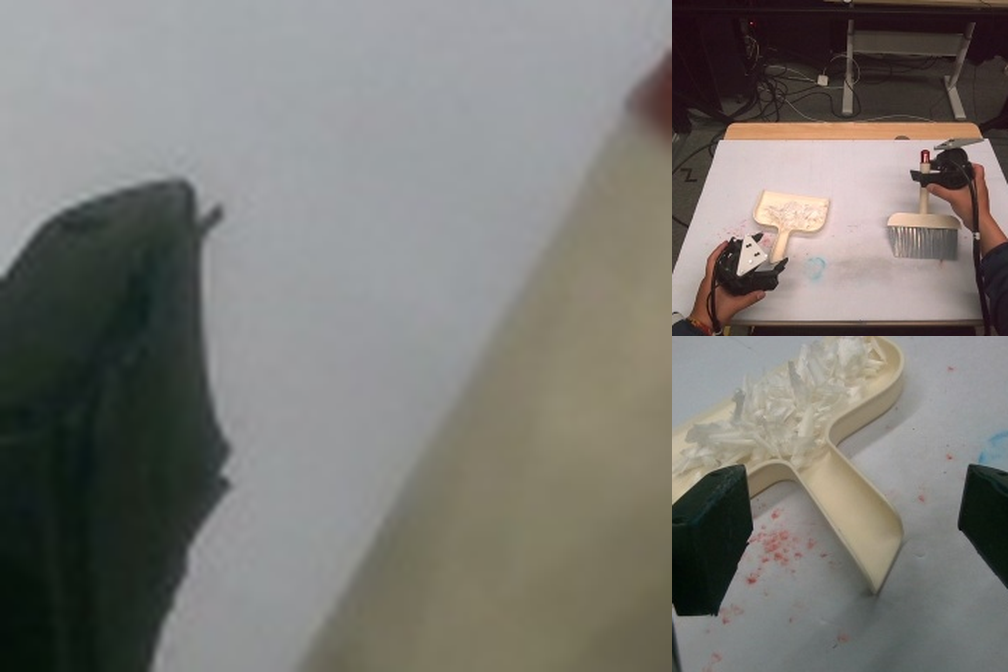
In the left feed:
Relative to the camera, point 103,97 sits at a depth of 23.5 cm.
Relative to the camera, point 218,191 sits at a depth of 22.5 cm.
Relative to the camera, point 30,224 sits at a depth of 22.5 cm.
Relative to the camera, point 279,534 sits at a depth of 19.9 cm.
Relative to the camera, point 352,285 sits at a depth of 21.6 cm.
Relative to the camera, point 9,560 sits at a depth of 7.6 cm.
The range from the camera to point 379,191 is 22.4 cm.
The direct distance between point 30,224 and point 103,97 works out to 2.5 cm.
